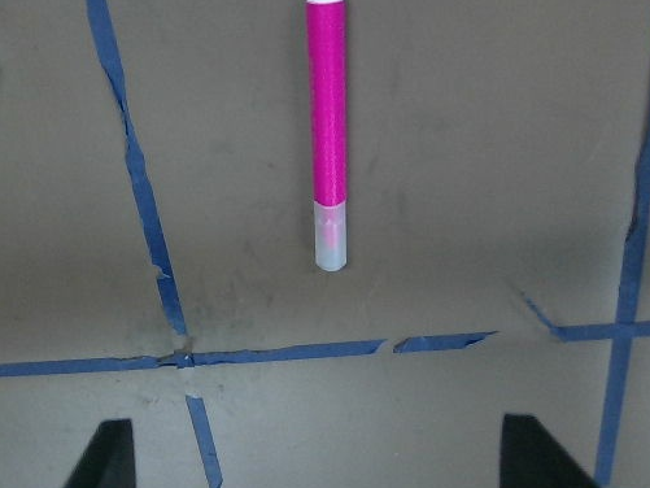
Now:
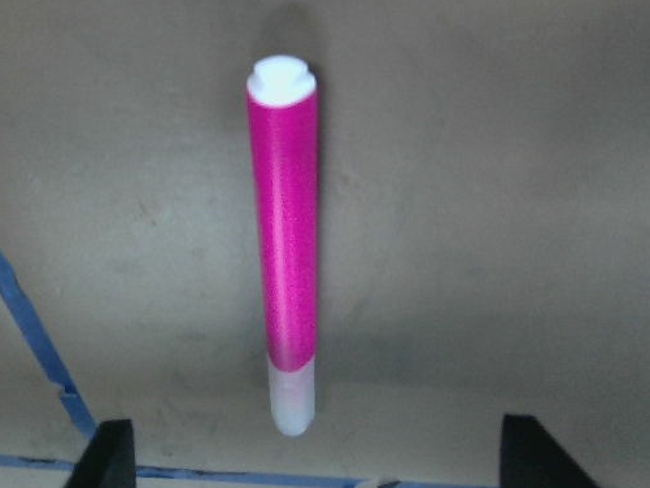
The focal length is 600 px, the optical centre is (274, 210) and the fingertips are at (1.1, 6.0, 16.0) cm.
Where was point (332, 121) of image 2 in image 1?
[351, 26]
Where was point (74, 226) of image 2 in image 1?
[190, 117]
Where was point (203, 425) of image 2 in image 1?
[263, 295]
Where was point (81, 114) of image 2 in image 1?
[205, 33]
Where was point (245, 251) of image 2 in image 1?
[299, 127]
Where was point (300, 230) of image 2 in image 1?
[337, 93]
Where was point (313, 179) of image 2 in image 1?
[343, 58]
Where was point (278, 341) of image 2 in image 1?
[323, 182]
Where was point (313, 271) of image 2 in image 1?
[344, 128]
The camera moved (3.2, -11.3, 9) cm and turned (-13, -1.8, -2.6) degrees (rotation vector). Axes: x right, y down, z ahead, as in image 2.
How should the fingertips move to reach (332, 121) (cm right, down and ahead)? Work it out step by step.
In image 1: (351, 26)
Lens distortion: small
Without the rotation = (351, 26) rotated by (13, 1.8, 2.6) degrees = (392, -134)
Disparity in y = -134 - 121 = -255 px
Pixels from centre = -134 - 210 = -344 px
Depth = (focal length × move down - pixels from centre × move ahead) / disparity = (600 × (-11.3) - (-344) × 9) / (-255) = (-6780 - (-3096)) / (-255) = -3684 / (-255) = 14.4 cm
Right of the camera = (x - centre x) × depth / focal length = (332 - 274) × 14.4 / 600 = 1.4 cm
Down from the camera = (y - centre y) × depth / focal length = (121 - 210) × 14.4 / 600 = -2.1 cm
Offset = (right, down, depth) - fingertips = (1.4, -2.1, 14.4) - (1.1, 6.0, 16.0) = (0.3, -8.1, -1.6) cm
Between the fingers? no
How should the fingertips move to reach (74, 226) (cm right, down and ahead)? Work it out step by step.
In image 1: (190, 117)
Lens distortion: small
Without the rotation = (190, 117) rotated by (13, 1.8, 2.6) degrees = (212, -33)
Disparity in y = -33 - 226 = -259 px
Pixels from centre = -33 - 210 = -243 px
Depth = (focal length × move down - pixels from centre × move ahead) / disparity = (600 × (-11.3) - (-243) × 9) / (-259) = (-6780 - (-2187)) / (-259) = -4593 / (-259) = 17.7 cm
Right of the camera = (x - centre x) × depth / focal length = (74 - 274) × 17.7 / 600 = -5.9 cm
Down from the camera = (y - centre y) × depth / focal length = (226 - 210) × 17.7 / 600 = 0.5 cm
Offset = (right, down, depth) - fingertips = (-5.9, 0.5, 17.7) - (1.1, 6.0, 16.0) = (-7.0, -5.5, 1.7) cm
Between the fingers? no
